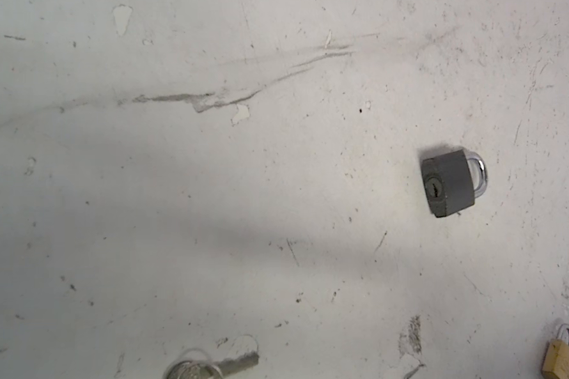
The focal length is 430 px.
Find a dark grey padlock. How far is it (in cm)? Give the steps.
Pixel: (450, 181)
Edge pixels: (447, 152), (464, 209)
Apparent span = √((464 - 447)² + (209 - 152)²) = 59 px
Physical span ≈ 3.2 cm
Depth = focal length × physical span / apparent span = 430 × 3.2 / 59 = 23.3 cm
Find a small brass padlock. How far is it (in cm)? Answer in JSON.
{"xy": [559, 363], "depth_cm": 29.1}
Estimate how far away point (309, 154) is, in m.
0.204
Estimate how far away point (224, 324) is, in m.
0.172
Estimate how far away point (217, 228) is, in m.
0.174
